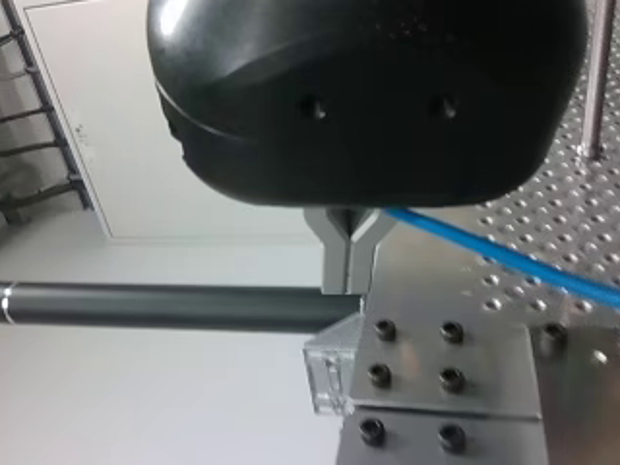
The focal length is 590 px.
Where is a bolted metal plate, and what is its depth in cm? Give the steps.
Pixel: (506, 442)
Edge pixels: (341, 436), (543, 436)
Apparent span = 543 - 341 = 202 px
Real span ≈ 7.5 cm
Distance = focal length · real span / apparent span = 590 · 7.5 / 202 = 21.9 cm
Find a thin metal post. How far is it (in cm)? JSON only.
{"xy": [599, 82], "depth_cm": 37.8}
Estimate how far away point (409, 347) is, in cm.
27.0
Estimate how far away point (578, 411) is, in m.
0.223
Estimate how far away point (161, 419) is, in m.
1.228
